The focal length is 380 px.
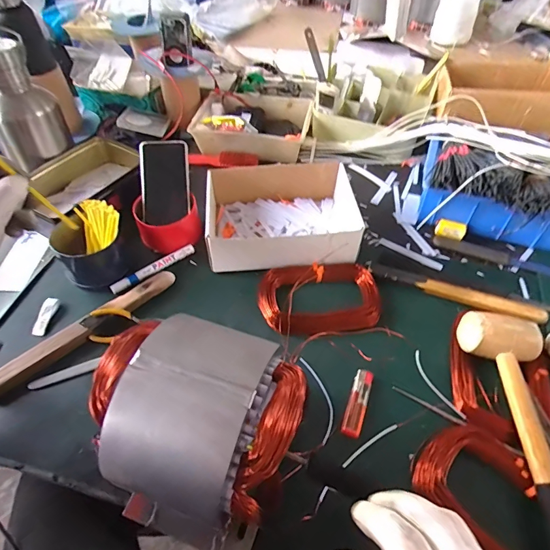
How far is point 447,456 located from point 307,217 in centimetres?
42.5

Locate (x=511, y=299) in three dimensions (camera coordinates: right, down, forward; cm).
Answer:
(35.4, 3.7, 56.3)

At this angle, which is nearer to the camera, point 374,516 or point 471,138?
point 374,516

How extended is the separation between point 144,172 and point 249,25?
3.212ft

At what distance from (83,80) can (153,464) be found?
944 millimetres

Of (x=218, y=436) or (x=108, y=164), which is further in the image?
(x=108, y=164)

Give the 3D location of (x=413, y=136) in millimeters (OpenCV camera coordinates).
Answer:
(284, -282, 771)

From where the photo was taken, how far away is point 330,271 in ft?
1.985

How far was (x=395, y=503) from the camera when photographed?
0.808 feet

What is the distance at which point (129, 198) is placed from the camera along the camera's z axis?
27.30 inches

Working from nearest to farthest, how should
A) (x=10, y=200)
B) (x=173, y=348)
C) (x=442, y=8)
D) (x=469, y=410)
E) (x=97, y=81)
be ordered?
1. (x=173, y=348)
2. (x=10, y=200)
3. (x=469, y=410)
4. (x=97, y=81)
5. (x=442, y=8)

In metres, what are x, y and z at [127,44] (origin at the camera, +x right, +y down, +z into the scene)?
(-0.390, -0.608, 0.993)

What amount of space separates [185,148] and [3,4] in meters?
0.470

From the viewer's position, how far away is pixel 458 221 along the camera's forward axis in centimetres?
66.1

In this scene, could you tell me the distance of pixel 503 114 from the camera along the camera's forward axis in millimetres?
729

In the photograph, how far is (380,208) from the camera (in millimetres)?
730

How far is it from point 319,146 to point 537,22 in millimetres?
1003

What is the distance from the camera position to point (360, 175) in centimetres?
78.2

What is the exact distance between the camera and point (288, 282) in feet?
1.941

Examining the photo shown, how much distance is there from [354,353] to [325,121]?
1.755 feet

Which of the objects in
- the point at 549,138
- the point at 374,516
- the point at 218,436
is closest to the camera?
the point at 374,516

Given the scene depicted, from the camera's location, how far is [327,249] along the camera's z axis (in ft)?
1.967

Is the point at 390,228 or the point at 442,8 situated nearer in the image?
the point at 390,228
